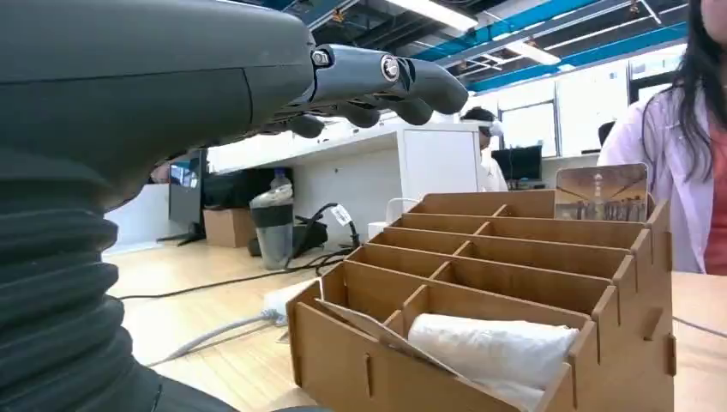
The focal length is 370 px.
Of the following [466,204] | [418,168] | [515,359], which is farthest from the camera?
[418,168]

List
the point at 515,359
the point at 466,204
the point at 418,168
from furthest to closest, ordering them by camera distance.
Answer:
the point at 418,168 > the point at 466,204 > the point at 515,359

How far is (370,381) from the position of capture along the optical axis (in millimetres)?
204

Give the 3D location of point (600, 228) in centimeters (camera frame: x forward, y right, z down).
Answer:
(21.5, 13.7, 1.2)

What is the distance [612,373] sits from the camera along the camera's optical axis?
0.165m

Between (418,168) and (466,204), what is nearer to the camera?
(466,204)

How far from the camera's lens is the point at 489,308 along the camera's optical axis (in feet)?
0.637

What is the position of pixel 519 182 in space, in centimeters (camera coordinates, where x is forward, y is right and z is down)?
(287.1, 117.4, -20.2)

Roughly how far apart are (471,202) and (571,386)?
0.624 feet

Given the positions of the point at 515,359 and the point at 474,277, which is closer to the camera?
the point at 515,359

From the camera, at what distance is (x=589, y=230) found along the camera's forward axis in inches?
8.65

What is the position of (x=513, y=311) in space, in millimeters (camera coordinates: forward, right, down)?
(183, 72, 51)

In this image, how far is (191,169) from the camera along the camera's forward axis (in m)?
1.332

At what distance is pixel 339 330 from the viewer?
0.226m

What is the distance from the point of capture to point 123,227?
1.387 meters

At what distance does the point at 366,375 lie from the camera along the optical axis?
20.6 centimetres

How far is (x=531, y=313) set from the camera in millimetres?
175

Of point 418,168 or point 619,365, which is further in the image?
point 418,168

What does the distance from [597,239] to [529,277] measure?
0.052m

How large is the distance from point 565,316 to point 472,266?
76mm

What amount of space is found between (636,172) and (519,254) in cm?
8.6

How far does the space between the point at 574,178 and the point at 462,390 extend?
0.170 meters

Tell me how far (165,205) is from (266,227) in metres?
0.974
